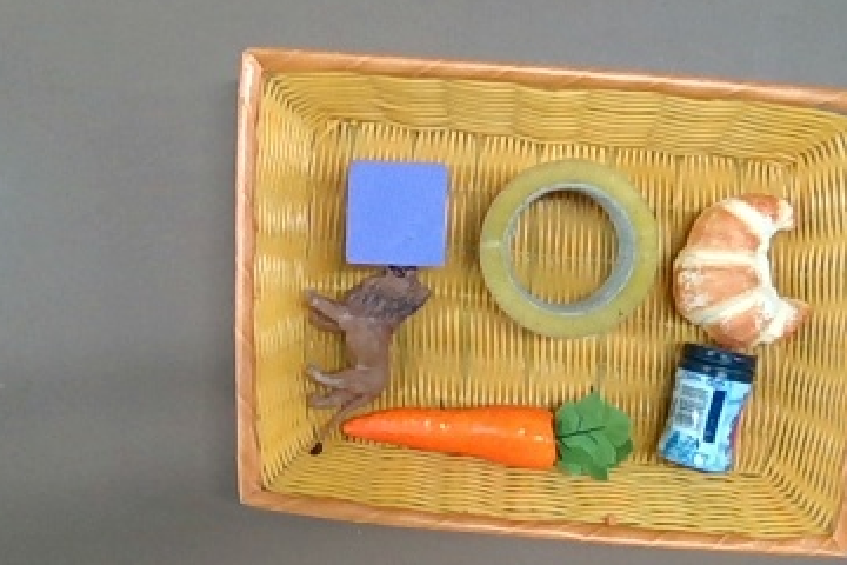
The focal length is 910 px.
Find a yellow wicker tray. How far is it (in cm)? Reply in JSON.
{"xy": [692, 142], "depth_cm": 57.8}
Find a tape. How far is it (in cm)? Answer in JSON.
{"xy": [610, 307], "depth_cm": 58.0}
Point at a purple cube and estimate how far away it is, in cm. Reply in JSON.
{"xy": [396, 201], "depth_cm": 54.0}
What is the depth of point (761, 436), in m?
0.617
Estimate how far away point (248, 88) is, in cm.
52.7
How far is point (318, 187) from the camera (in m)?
0.592
